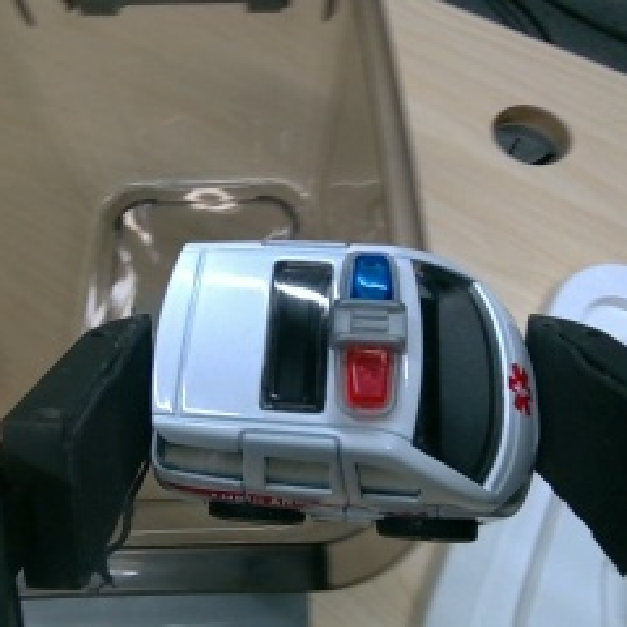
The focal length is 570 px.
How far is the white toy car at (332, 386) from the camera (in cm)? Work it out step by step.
True size ≈ 5.7 cm
Edge pixels: (156, 374), (533, 401)
Apparent size = sqrt((533 - 156)^2 + (401 - 374)^2) = 378 px
Depth = focal length * true size / apparent size = 570 * 5.7 / 378 = 8.6 cm
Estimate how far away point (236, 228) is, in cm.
32.1
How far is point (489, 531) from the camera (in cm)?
24.5
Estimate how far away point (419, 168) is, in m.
0.34
